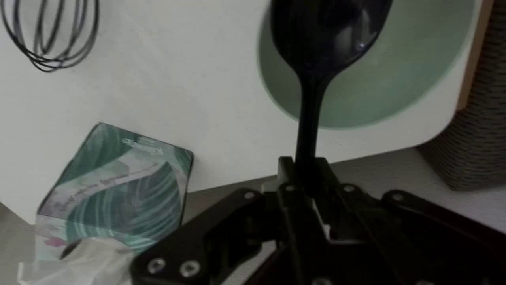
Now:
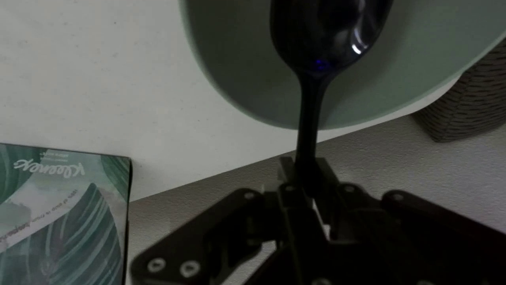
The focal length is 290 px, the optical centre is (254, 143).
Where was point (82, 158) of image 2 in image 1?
[162, 145]
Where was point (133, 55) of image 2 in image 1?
[213, 75]
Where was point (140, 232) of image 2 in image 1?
hidden
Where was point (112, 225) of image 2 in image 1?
[177, 189]
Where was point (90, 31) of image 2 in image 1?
[192, 58]
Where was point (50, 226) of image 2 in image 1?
[139, 179]
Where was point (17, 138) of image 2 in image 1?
[126, 124]
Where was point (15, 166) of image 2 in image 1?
[122, 141]
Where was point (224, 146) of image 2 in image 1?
[261, 153]
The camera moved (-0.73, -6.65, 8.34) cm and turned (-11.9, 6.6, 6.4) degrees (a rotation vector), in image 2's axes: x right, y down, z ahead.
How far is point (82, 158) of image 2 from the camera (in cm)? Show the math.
Same point in image 1: (162, 145)
Lens distortion: small
With the camera's turn undone = (162, 145) rotated by (11.9, -6.6, -6.4) degrees = (119, 96)
Parallax in y = 96 - 158 = -62 px
Pixels from centre = 96 - 143 = -47 px
Depth = (focal length · move down - pixels from centre · move ahead) / parallax = (290 · (-6.65) - (-47) · 8.34) / (-62) = (-1928.5 - (-391.98)) / (-62) = -1536.52 / (-62) = 24.8 cm
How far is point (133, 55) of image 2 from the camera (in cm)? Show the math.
Same point in image 1: (213, 75)
Lens distortion: small
With the camera's turn undone = (213, 75) rotated by (11.9, -6.6, -6.4) degrees = (162, 12)
Parallax in y = 12 - 55 = -43 px
Pixels from centre = 12 - 143 = -131 px
Depth = (focal length · move down - pixels from centre · move ahead) / parallax = (290 · (-6.65) - (-131) · 8.34) / (-43) = (-1928.5 - (-1092.54)) / (-43) = -835.96 / (-43) = 19.4 cm
